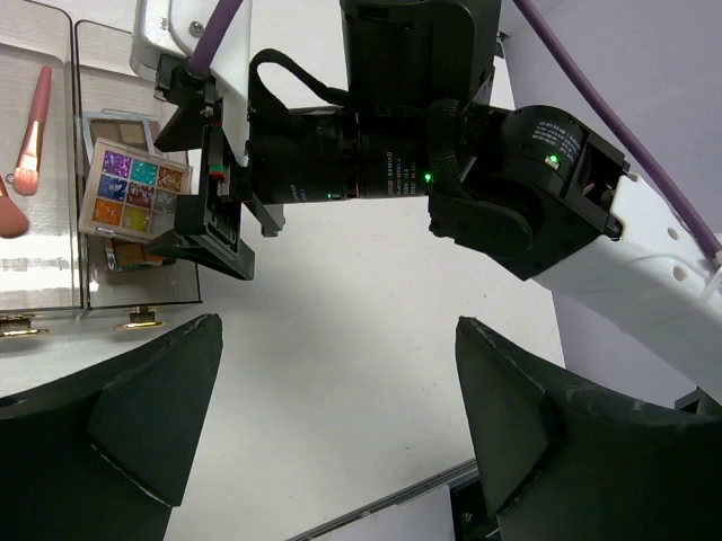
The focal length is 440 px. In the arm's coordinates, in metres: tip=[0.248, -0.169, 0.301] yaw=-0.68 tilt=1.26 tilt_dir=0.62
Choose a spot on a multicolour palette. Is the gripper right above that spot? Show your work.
Multicolour palette: at (133, 186)
Spot straight below the gripper: (133, 369)
Gap right in the picture ~ -0.032 m
Gap up in the picture ~ 0.129 m
Picture right, in the arm's axes = (cos(yaw), sin(yaw)) = (cos(-0.68), sin(-0.68)) = (0.778, -0.629)
Picture up, in the arm's axes = (-sin(yaw), cos(yaw)) = (0.629, 0.778)
Move = gap right * picture right + gap up * picture up = -0.032 * (0.778, -0.629) + 0.129 * (0.629, 0.778) = (0.056, 0.120) m
Target = tip + move = (0.248, -0.169) + (0.056, 0.120) = (0.304, -0.049) m
Distance to move = sqrt(0.056**2 + 0.120**2) = 0.132 m
Lined up (within 0.02 m)? 0.132 >= 0.02, so no
